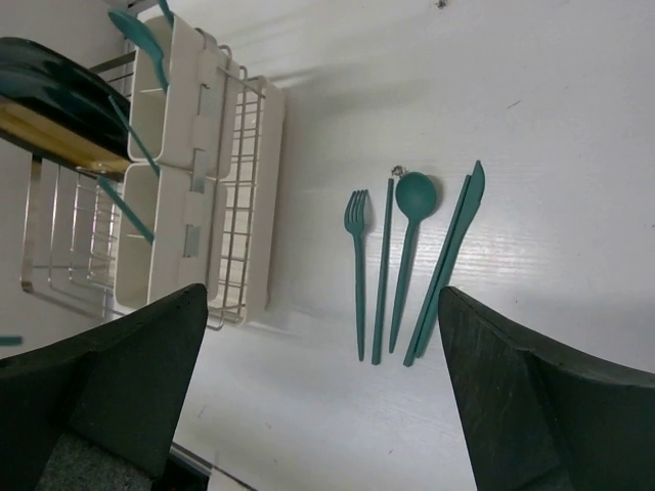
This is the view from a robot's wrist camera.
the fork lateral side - Right.
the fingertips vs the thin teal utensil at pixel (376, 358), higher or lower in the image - Higher.
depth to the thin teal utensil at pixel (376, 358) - 15.8 inches.
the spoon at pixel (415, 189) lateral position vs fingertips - Right by 3.1 inches.
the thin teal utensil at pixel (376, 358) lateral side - Right.
